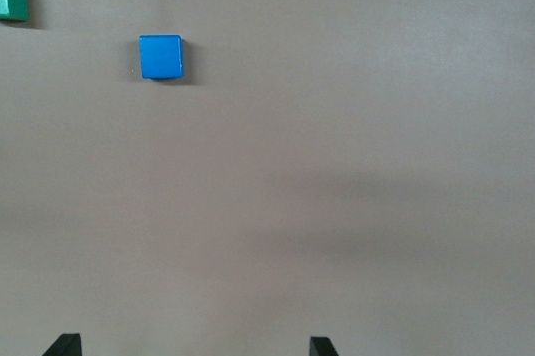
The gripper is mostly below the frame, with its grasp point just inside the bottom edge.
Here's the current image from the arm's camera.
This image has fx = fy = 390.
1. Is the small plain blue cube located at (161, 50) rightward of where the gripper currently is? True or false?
False.
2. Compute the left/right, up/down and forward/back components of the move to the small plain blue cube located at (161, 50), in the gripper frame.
6.3 cm to the left, 20.8 cm up and 32.4 cm forward.
